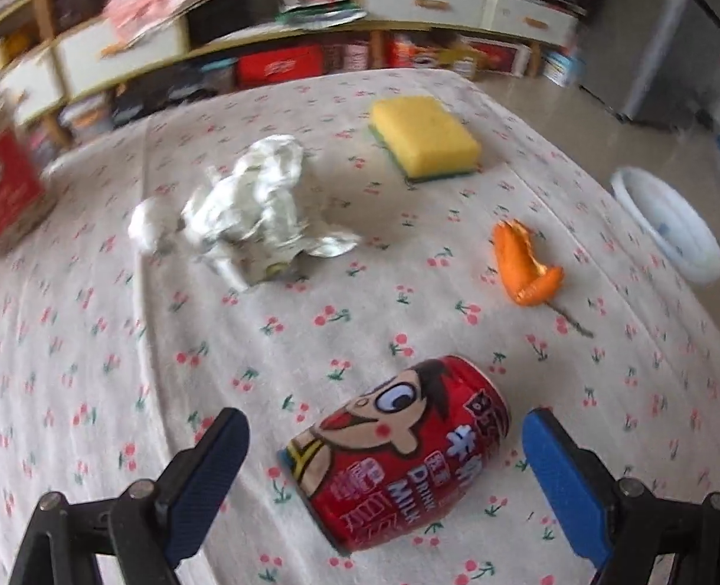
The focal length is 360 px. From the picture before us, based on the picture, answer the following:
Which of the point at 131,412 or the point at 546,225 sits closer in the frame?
the point at 131,412

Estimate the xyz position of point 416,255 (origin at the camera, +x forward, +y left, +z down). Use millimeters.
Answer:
(222, -35, -23)

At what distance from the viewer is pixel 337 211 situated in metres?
0.24

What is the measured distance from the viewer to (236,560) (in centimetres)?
12.0

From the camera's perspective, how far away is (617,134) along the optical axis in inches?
43.14

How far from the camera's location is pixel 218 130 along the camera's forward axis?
0.30 metres

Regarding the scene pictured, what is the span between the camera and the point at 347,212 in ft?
0.79

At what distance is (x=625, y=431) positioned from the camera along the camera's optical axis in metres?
0.16

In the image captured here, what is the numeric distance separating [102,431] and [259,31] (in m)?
1.10

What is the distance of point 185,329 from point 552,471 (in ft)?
0.60

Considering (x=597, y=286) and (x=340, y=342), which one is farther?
(x=597, y=286)

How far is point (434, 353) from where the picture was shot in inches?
7.27

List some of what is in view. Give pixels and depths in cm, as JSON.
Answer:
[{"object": "bench", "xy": [75, 392], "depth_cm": 15.5}]

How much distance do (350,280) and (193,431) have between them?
0.12 metres

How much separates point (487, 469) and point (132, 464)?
17.4 cm

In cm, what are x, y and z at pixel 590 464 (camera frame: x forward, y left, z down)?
(6.9, -5.7, 4.2)

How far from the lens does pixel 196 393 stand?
6.47 inches

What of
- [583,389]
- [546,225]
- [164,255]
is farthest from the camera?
[546,225]
